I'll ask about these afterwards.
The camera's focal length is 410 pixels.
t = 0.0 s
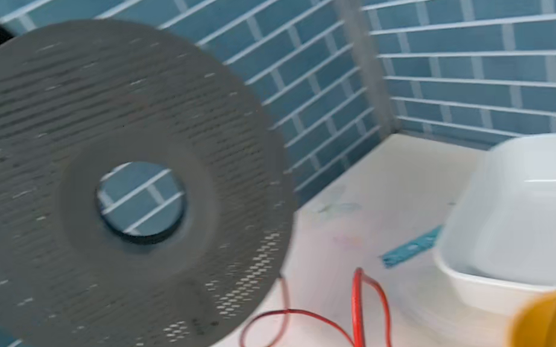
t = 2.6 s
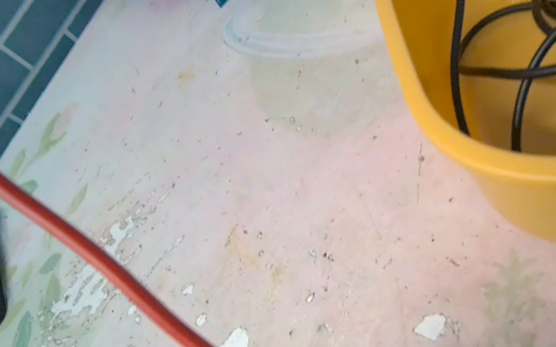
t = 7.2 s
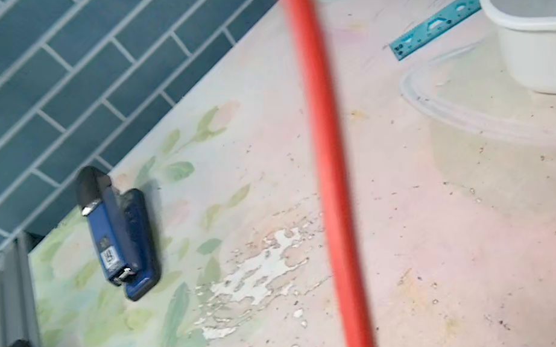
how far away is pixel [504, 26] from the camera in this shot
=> About 25.3 cm
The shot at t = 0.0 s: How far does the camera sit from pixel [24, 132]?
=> About 25.2 cm
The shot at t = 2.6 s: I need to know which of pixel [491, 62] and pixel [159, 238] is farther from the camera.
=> Pixel [159, 238]
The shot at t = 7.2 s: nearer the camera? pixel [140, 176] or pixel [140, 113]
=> Pixel [140, 176]
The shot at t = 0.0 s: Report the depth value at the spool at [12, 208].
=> About 25.1 cm
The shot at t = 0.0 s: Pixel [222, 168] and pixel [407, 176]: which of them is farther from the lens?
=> Pixel [407, 176]
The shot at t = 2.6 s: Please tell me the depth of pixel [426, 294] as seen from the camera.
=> About 14.9 cm
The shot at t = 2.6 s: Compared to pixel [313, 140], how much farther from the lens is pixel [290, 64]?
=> About 5.0 cm
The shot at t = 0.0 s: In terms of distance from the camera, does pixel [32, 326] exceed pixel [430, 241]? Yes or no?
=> No
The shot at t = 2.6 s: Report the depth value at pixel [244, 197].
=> About 24.7 cm
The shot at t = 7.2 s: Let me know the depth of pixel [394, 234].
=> About 28.0 cm
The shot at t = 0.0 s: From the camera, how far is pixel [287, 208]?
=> About 29.8 cm
